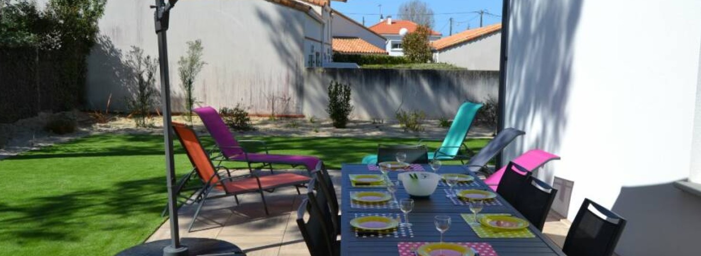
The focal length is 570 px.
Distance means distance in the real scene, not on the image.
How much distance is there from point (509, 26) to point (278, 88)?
894 centimetres

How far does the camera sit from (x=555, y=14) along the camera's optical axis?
5843mm

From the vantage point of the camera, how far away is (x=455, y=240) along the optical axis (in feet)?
8.88

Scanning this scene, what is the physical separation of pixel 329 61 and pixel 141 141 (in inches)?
553

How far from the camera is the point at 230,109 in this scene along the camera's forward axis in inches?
536

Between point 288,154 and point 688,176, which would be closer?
point 688,176

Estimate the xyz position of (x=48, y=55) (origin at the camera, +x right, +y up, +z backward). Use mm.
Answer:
(-7199, 1733, -13478)

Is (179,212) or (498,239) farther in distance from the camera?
(179,212)

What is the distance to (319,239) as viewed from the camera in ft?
9.53

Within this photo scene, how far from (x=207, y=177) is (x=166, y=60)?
5.90 feet

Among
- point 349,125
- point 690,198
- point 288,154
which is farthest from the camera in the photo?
point 349,125

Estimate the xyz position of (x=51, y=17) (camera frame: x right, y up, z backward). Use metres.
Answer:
(-7.41, 2.72, -14.03)

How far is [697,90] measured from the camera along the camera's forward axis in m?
3.59

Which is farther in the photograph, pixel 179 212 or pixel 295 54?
pixel 295 54

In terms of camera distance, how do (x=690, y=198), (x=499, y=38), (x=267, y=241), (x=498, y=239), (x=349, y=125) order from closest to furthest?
(x=498, y=239)
(x=690, y=198)
(x=267, y=241)
(x=349, y=125)
(x=499, y=38)

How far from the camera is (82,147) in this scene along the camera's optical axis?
999cm

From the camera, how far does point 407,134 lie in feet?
40.8

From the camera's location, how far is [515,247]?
2616 mm

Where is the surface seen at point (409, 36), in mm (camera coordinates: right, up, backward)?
(3097, 4813, -29851)

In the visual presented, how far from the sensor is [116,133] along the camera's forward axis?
39.5ft

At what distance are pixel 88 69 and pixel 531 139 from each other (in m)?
12.8

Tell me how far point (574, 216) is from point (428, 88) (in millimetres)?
9980

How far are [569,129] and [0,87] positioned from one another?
35.5 ft
